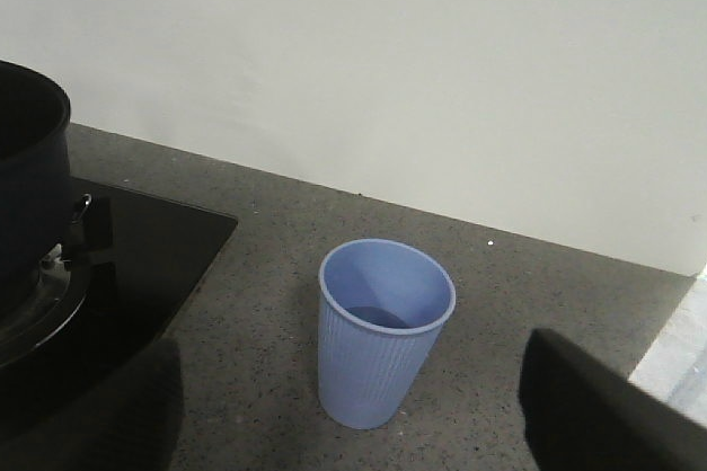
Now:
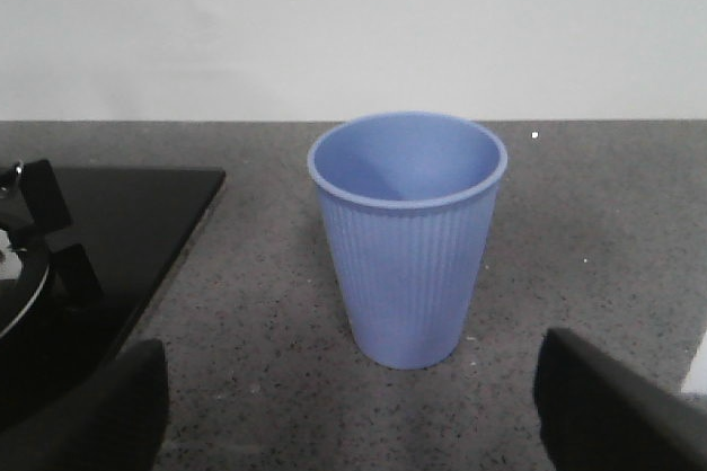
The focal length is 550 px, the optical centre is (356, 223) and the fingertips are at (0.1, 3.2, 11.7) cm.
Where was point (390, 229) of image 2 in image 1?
[366, 341]
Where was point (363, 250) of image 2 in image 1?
[344, 347]
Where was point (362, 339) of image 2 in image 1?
[325, 399]
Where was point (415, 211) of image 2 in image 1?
[386, 334]
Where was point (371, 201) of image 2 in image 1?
[358, 320]
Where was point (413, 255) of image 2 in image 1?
[377, 360]
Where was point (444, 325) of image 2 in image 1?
[387, 404]
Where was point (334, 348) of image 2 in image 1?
[302, 399]
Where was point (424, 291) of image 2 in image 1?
[379, 382]
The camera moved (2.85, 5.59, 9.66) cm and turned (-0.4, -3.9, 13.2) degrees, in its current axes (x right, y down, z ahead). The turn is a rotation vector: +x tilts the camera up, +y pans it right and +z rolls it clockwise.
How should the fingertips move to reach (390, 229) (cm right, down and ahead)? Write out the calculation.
Same point in image 1: (366, 341)
Lens distortion: small
Corrected for the turn = (366, 341) rotated by (0.4, 3.9, -13.2) degrees = (430, 328)
Shift in y = 328 − 229 = 99 px
Pixels from centre = 328 − 223 = 105 px
Depth = (focal length × move down − pixels from centre × move ahead) ÷ shift = (550 × 5.59 − 105 × 9.66) ÷ 99 = (3074.5 − 1014.3) ÷ 99 = 2060.2 ÷ 99 = 20.8 cm
Right of the camera = (x − centre x) × depth ÷ focal length = (390 − 356) × 20.8 ÷ 550 = 1.3 cm
Down from the camera = (y − centre y) × depth ÷ focal length = (229 − 223) × 20.8 ÷ 550 = 0.2 cm
Offset = (right, down, depth) − fingertips = (1.3, 0.2, 20.8) − (0.1, 3.2, 11.7) = (1.2, -3.0, 9.1) cm
If I closed now, would that point be between the fingertips? no
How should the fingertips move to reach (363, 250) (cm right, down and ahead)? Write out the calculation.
Same point in image 1: (344, 347)
Lens distortion: small
Corrected for the turn = (344, 347) rotated by (0.4, 3.9, -13.2) degrees = (409, 338)
Shift in y = 338 − 250 = 88 px
Pixels from centre = 338 − 223 = 115 px
Depth = (focal length × move down − pixels from centre × move ahead) ÷ shift = (550 × 5.59 − 115 × 9.66) ÷ 88 = (3074.5 − 1110.9) ÷ 88 = 1963.6 ÷ 88 = 22.3 cm
Right of the camera = (x − centre x) × depth ÷ focal length = (363 − 356) × 22.3 ÷ 550 = 0.3 cm
Down from the camera = (y − centre y) × depth ÷ focal length = (250 − 223) × 22.3 ÷ 550 = 1.1 cm
Offset = (right, down, depth) − fingertips = (0.3, 1.1, 22.3) − (0.1, 3.2, 11.7) = (0.2, -2.1, 10.6) cm
If I closed now, would that point be between the fingertips? no
